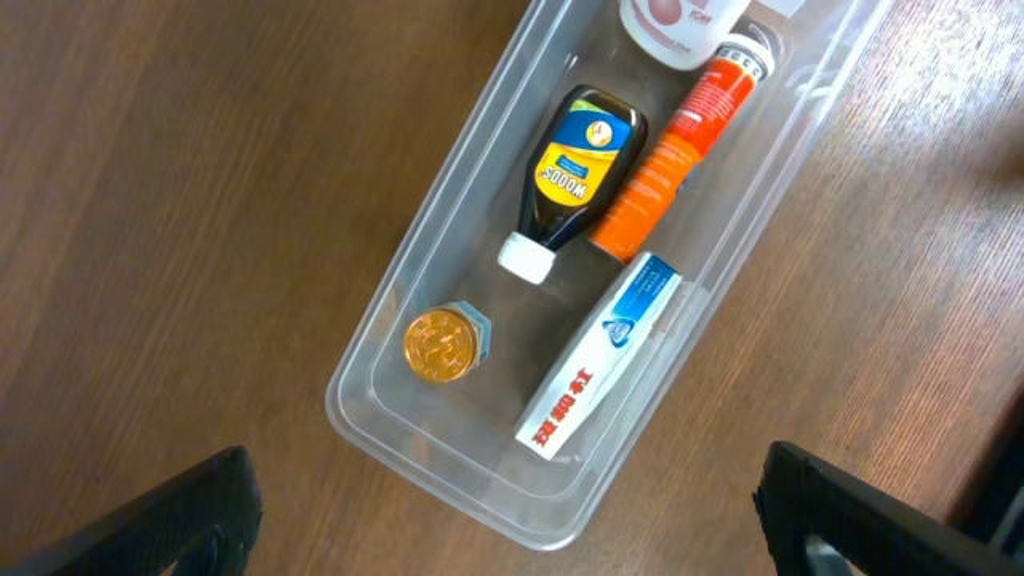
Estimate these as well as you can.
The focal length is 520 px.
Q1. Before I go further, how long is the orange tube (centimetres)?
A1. 13.7

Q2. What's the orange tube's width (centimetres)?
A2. 2.5

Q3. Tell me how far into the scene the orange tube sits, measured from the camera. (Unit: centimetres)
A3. 28.0

